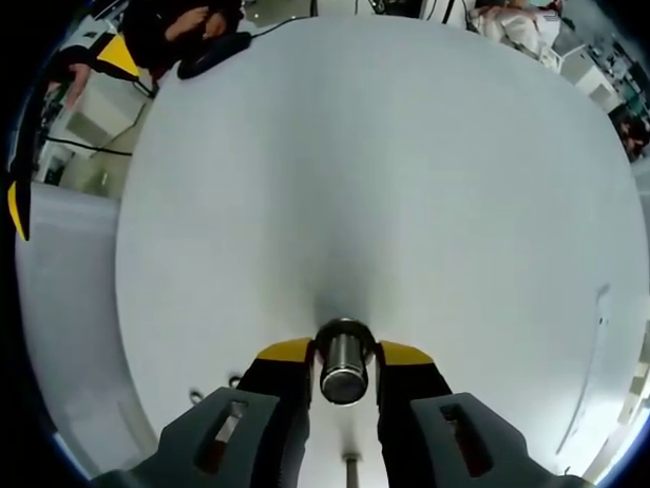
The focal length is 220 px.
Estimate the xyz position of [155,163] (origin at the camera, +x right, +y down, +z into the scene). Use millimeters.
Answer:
(-180, -85, 175)

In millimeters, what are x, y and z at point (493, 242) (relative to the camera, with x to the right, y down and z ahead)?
(126, -1, 134)

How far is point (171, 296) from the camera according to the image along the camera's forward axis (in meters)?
0.151

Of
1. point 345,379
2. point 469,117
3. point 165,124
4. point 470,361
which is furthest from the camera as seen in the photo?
point 165,124

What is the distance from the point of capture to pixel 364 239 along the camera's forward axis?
0.144m

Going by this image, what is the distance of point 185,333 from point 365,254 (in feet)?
0.504

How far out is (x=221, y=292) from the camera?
0.482ft

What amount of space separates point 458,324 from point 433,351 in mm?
26

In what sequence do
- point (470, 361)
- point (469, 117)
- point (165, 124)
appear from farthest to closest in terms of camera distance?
point (165, 124)
point (469, 117)
point (470, 361)

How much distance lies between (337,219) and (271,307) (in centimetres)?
7.3

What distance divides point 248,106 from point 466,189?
0.202 m

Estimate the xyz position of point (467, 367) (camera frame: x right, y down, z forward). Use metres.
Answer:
(0.104, 0.091, 0.122)

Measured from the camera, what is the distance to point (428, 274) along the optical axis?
0.446 feet

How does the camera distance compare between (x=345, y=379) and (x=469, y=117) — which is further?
(x=469, y=117)

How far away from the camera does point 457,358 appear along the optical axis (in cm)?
12.4

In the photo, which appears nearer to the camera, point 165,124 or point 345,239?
point 345,239

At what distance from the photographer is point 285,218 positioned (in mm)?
151

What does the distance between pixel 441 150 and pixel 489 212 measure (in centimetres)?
6.2

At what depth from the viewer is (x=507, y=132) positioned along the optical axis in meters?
0.147

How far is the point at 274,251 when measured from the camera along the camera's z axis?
148 mm

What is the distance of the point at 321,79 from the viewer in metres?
0.170

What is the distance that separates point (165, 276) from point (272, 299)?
0.336ft
